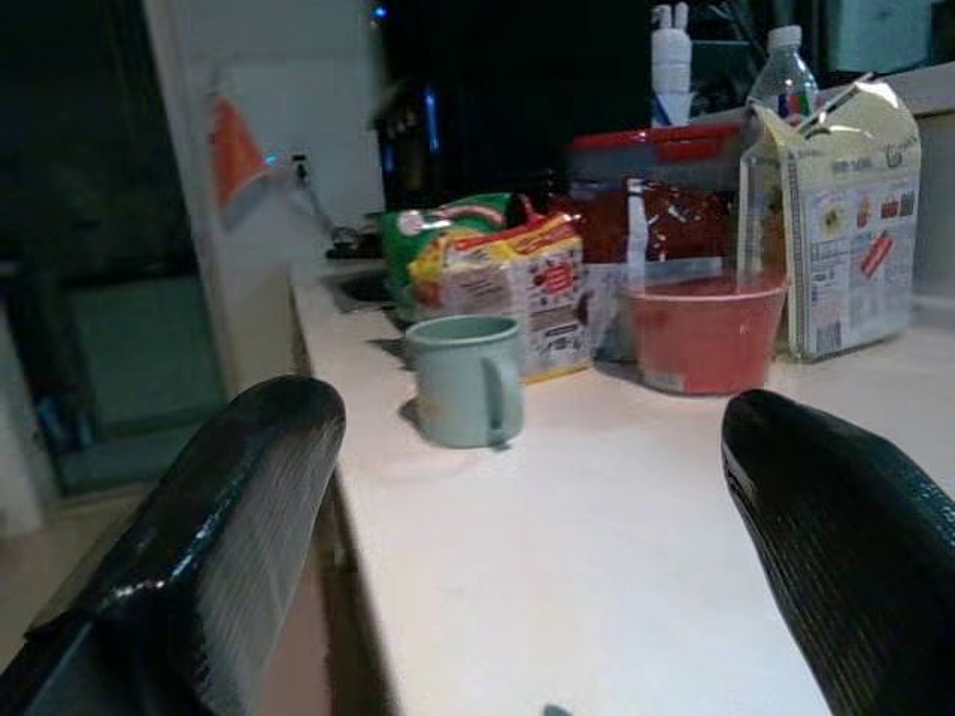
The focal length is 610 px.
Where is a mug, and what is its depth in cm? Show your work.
Pixel: (466, 357)
Opposite edges: (418, 387), (519, 374)
Size in pixels = sqrt((519 - 418)**2 + (387 - 374)**2) = 102 px
Real size ~ 7.1 cm
Distance from the camera = focal length * real size / size in pixels = 610 * 7.1 / 102 = 42.5 cm
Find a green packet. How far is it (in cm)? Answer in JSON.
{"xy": [409, 230], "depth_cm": 57.9}
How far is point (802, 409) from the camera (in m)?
0.084
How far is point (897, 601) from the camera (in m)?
0.062
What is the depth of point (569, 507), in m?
0.335
